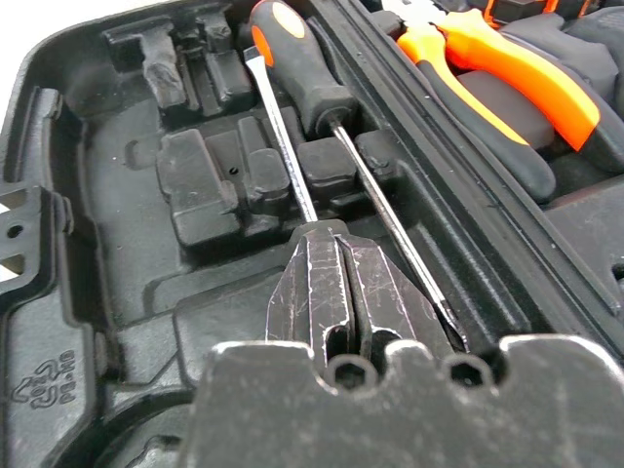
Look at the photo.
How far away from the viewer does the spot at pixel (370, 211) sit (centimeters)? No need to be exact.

14 centimeters

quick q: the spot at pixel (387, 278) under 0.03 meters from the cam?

no

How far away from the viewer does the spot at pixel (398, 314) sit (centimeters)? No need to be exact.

7 centimeters

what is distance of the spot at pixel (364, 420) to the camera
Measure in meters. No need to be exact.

0.04 meters

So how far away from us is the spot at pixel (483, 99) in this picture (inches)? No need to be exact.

6 inches

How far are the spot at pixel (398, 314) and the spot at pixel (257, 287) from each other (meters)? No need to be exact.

0.06 meters

